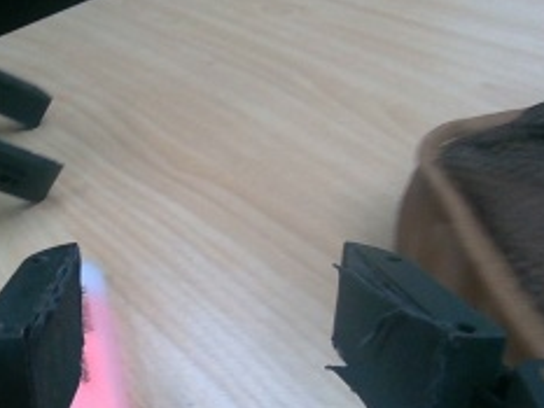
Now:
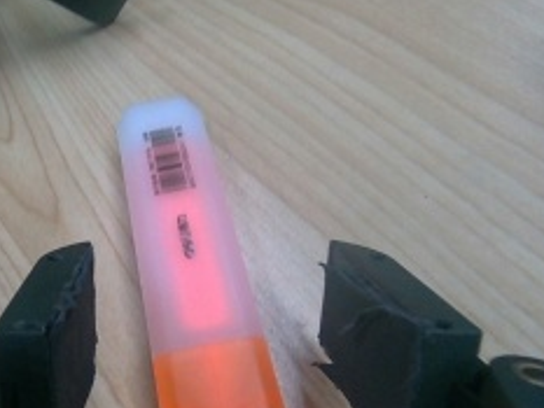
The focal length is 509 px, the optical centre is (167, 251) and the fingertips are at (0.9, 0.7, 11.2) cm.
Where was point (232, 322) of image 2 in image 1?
out of view
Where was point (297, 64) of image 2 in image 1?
[178, 224]
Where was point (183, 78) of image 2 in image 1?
[95, 240]
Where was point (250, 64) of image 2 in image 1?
[144, 226]
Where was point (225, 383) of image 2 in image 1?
out of view
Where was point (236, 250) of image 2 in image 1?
[122, 378]
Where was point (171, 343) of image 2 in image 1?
out of view
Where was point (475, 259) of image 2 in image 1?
[289, 365]
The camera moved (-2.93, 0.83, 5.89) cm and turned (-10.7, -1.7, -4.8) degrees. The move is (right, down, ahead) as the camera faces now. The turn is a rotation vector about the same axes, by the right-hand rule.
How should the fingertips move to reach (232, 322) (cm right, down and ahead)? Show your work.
Same point in image 1: out of view, so can't triangulate
Depth by eye ≈ 10.9 cm
Right of the camera = (x - centre x) * depth / focal length = (232 - 167) * 10.9 / 509 = 1.4 cm
Down from the camera = (y - centre y) * depth / focal length = (322 - 251) * 10.9 / 509 = 1.5 cm
From the fingertips = (right, down, depth) - fingertips = (1.4, 1.5, 10.9) - (0.9, 0.7, 11.2) = (0.5, 0.8, -0.3) cm
Would closing now pinch that exact spot? yes
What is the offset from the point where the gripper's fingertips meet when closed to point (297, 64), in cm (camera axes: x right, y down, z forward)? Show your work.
Same point in image 1: (178, 224)
Lens distortion: small
Corrected for the turn = (178, 224) rotated by (10.7, 1.7, 4.8) degrees = (200, 128)
Parallax in x = 200 - 297 = -97 px
Pixels from centre = 200 - 167 = 33 px
Depth = (focal length * move right - pixels from centre * move ahead) / parallax = (509 * (-2.93) - 33 * 5.89) / (-97) = (-1491.37 - 194.37) / (-97) = -1685.74 / (-97) = 17.4 cm
Right of the camera = (x - centre x) * depth / focal length = (297 - 167) * 17.4 / 509 = 4.4 cm
Down from the camera = (y - centre y) * depth / focal length = (64 - 251) * 17.4 / 509 = -6.4 cm
From the fingertips = (right, down, depth) - fingertips = (4.4, -6.4, 17.4) - (0.9, 0.7, 11.2) = (3.5, -7.1, 6.2) cm
Would closing now pinch that exact spot? no
